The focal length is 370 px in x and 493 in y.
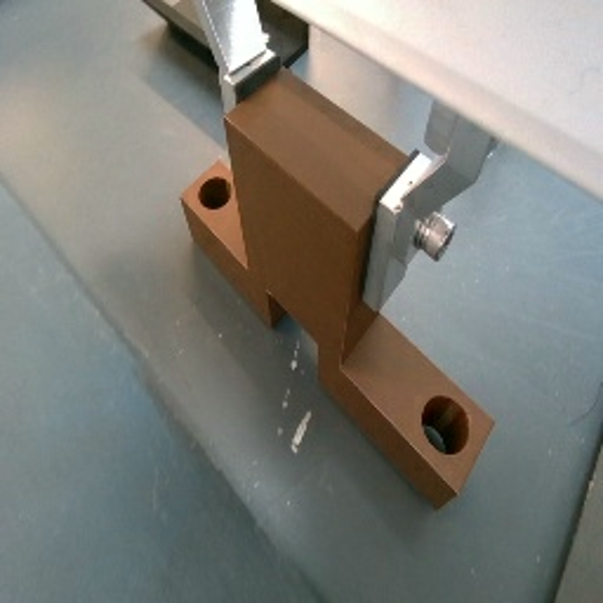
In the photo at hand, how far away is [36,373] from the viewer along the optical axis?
0.518ft

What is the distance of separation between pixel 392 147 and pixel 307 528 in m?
0.130

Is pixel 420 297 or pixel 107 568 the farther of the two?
pixel 420 297

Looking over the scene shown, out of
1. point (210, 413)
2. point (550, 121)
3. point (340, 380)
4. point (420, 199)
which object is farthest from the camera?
point (210, 413)

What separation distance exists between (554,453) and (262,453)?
14.6cm

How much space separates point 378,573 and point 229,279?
13.8cm

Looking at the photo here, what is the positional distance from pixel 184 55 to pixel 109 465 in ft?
0.871

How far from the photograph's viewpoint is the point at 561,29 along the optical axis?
5.6cm

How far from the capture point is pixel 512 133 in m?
0.066

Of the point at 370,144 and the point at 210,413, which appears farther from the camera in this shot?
the point at 210,413

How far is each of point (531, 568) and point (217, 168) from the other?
0.723 ft

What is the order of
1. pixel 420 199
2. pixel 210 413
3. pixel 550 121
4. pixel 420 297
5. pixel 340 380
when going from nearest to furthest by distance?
pixel 550 121 → pixel 420 199 → pixel 340 380 → pixel 210 413 → pixel 420 297

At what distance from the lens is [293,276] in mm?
152

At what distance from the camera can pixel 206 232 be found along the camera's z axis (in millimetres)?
209

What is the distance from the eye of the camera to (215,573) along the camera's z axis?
0.447ft

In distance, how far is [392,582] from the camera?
0.530 ft

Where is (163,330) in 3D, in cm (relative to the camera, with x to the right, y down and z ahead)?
(-7.5, 1.3, 21.1)

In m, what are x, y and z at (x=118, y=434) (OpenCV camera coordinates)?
(-0.076, 0.043, 0.157)

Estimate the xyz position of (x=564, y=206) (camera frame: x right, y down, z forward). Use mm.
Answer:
(181, -48, 244)

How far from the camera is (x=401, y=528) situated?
170 millimetres

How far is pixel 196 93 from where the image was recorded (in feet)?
0.957

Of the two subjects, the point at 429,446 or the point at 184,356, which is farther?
the point at 184,356

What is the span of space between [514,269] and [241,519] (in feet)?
0.630
